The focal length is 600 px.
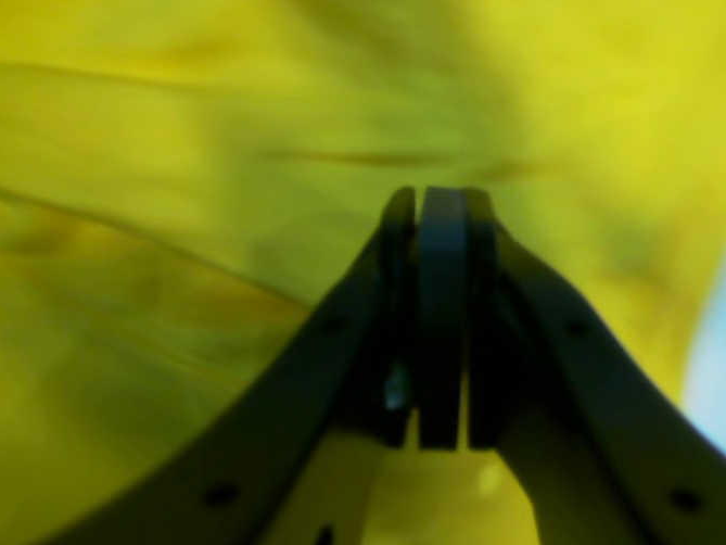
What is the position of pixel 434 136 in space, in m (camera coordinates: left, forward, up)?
(-0.018, 0.143, 0.033)

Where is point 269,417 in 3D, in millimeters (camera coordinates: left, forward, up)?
(10, 70, -17)

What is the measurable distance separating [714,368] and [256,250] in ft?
0.411

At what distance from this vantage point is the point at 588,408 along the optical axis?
0.064 m

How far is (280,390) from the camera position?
7.4 cm

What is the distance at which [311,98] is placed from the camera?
149 millimetres

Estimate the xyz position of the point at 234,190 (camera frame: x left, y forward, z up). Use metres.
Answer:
(0.031, 0.153, 0.020)

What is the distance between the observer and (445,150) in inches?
5.60

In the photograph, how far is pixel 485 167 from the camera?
14.1 cm

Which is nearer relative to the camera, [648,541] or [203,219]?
[648,541]

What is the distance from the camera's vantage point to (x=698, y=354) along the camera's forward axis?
0.488 ft

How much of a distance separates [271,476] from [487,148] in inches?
4.00

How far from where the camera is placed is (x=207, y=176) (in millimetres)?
155

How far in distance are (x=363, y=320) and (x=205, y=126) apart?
91 millimetres

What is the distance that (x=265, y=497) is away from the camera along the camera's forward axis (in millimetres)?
58

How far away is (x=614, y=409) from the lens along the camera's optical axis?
0.210 ft

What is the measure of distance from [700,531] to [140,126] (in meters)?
0.150

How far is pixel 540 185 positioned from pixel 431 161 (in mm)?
27

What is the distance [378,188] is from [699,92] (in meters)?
0.084
